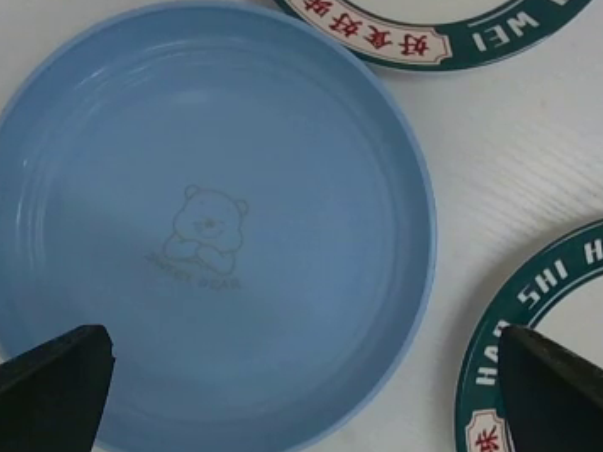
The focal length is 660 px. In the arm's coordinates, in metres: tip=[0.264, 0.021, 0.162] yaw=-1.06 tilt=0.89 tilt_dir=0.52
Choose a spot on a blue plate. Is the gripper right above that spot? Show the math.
Blue plate: at (199, 231)
Going straight down, the gripper lands at: (330, 301)
Error right in the picture ≈ -0.060 m
Error up in the picture ≈ 0.032 m
Picture right, in the arm's axes = (cos(yaw), sin(yaw)) = (cos(-1.06), sin(-1.06)) = (0.489, -0.872)
Picture up, in the arm's axes = (-sin(yaw), cos(yaw)) = (0.872, 0.489)
Move = error right × picture right + error up × picture up = -0.060 × (0.489, -0.872) + 0.032 × (0.872, 0.489) = (-0.001, 0.068) m
New position = tip + move = (0.264, 0.021) + (-0.001, 0.068) = (0.263, 0.089) m
Distance to move = √((-0.001)² + 0.068²) = 0.068 m
Lined up (within 0.02 m)? 0.068 ≥ 0.02, so no
